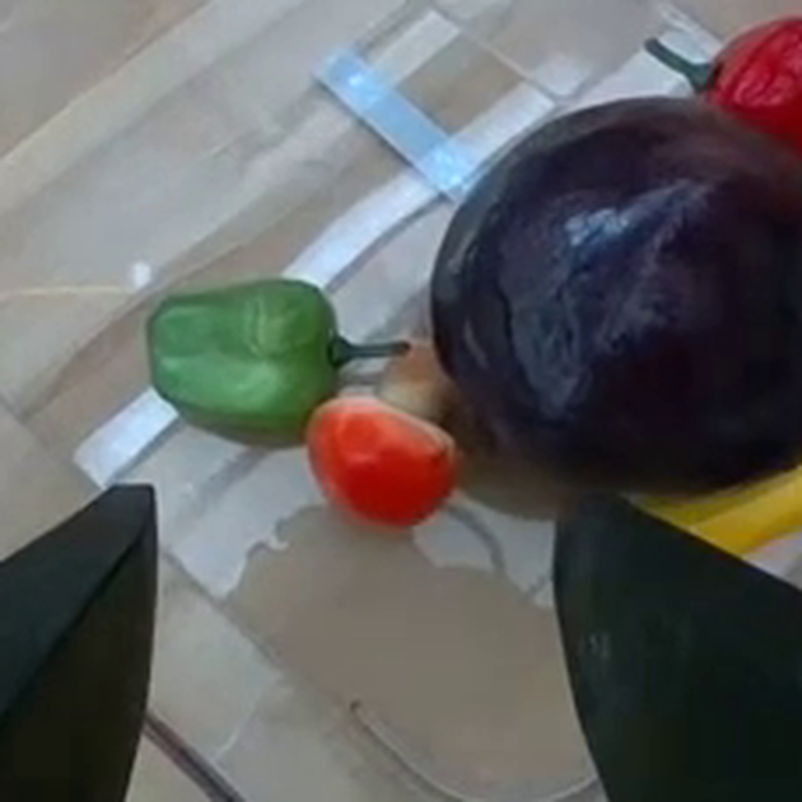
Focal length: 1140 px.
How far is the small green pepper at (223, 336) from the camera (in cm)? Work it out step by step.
Actual size: about 3.5 cm
Opposite edges: (164, 298), (324, 400)
Size in the image = sqrt((324 - 164)^2 + (400 - 298)^2) = 190 px
Depth = focal length * actual size / size in the image = 1140 * 3.5 / 190 = 21.0 cm
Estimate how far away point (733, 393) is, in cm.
16.2
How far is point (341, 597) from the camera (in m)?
0.209
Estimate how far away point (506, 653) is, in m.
0.205
